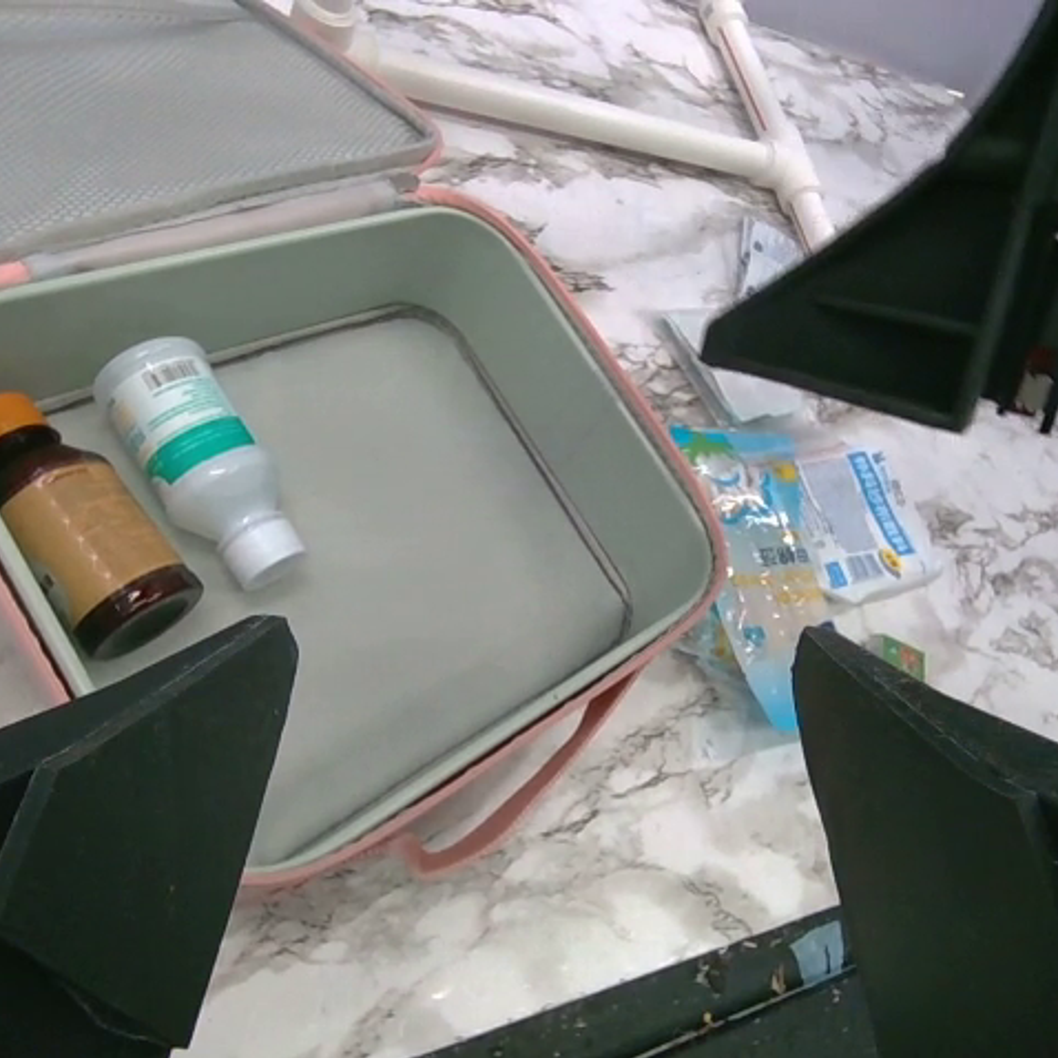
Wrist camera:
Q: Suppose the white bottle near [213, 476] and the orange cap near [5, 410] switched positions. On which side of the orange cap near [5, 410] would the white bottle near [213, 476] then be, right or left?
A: Left.
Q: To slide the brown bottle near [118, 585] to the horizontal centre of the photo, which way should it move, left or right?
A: Right.
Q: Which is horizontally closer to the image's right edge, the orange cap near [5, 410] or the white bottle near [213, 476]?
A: The white bottle.
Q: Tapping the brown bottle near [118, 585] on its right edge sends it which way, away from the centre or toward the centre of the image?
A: Away from the centre.
